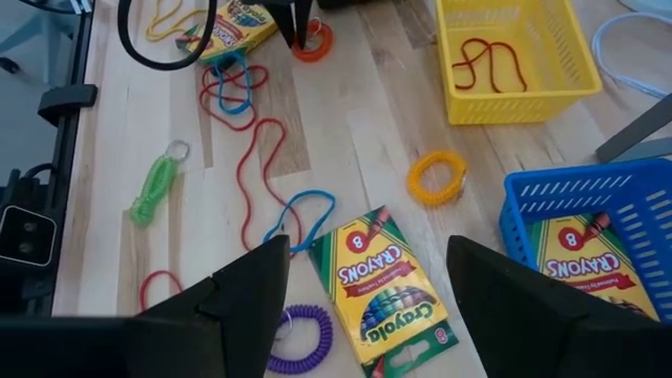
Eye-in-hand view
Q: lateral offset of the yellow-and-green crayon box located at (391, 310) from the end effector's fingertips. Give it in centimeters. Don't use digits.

Right by three centimetres

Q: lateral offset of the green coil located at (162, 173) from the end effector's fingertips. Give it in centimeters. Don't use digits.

Left by seventeen centimetres

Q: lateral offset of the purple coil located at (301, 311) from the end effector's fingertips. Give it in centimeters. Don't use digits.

Left by four centimetres

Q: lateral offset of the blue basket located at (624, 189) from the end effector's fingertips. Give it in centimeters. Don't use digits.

Right by twenty centimetres

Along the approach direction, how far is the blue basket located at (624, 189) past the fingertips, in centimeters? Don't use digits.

Fourteen centimetres

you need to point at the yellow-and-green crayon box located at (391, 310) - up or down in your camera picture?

Down

